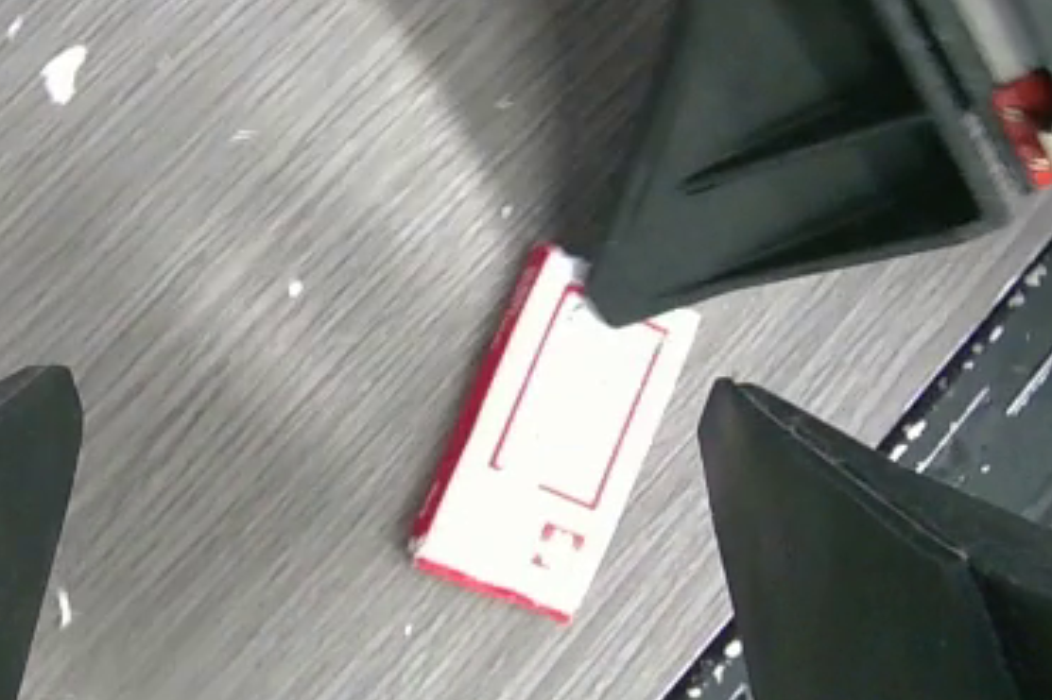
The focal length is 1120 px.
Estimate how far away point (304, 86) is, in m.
0.233
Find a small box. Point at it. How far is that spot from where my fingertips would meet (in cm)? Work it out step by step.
Where the fingertips would meet: pixel (387, 394), depth ≈ 14.9 cm
Small box: pixel (568, 398), depth ≈ 23.8 cm
Forward = object depth − fingertip depth = 23.8 − 14.9 = 8.9 cm
Right of the fingertips ≈ 3.7 cm
Down from the fingertips ≈ 1.1 cm
Total distance = √(forward² + right² + down²) = √(8.9² + 3.7² + 1.1²) = 9.7 cm
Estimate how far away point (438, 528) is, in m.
0.232
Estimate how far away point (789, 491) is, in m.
0.117
